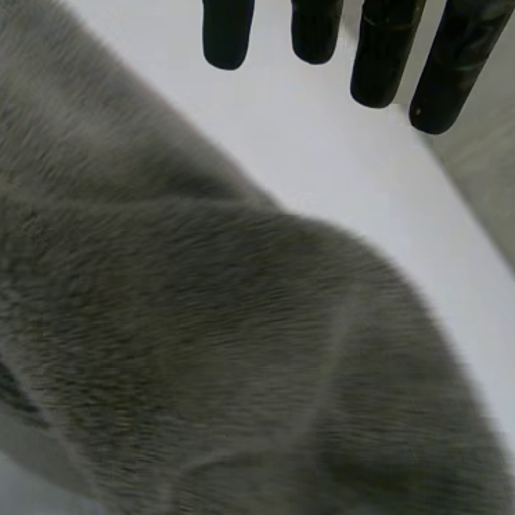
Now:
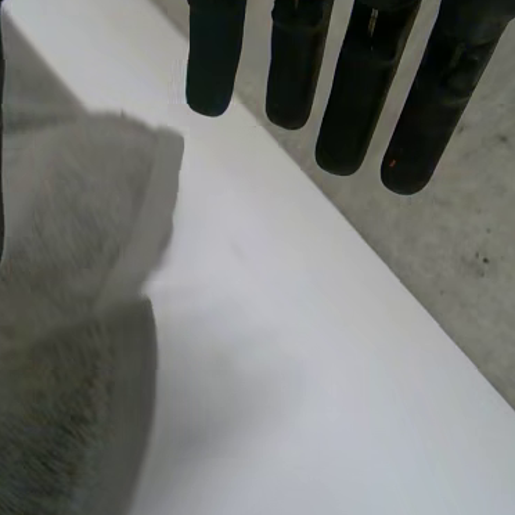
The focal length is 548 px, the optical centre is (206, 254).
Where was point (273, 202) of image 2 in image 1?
[416, 208]
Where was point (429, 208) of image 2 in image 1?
out of view
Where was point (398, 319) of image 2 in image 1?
out of view
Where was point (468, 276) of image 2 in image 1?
out of view
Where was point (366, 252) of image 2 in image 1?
[500, 267]
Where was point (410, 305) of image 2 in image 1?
out of view
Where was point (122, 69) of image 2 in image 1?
[284, 57]
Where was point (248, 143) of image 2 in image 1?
[395, 140]
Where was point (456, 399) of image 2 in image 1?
out of view
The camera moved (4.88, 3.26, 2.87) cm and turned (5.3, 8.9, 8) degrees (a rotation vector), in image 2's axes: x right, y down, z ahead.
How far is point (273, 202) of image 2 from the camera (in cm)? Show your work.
Same point in image 1: (416, 208)
Lens distortion: small
Corrected for the turn = (416, 208) rotated by (-5.3, -8.9, -8) degrees = (318, 238)
Shift in x = 318 - 273 = 45 px
Pixels from centre = 318 - 206 = 112 px
Depth = (focal length * move right - pixels from centre * move ahead) / shift = (548 * 4.88 - 112 * 2.87) / 45 = (2674.24 - 321.44) / 45 = 2352.8 / 45 = 52.3 cm
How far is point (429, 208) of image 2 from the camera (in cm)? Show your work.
Same point in image 1: out of view, so can't triangulate
Estimated depth ~ 55.9 cm
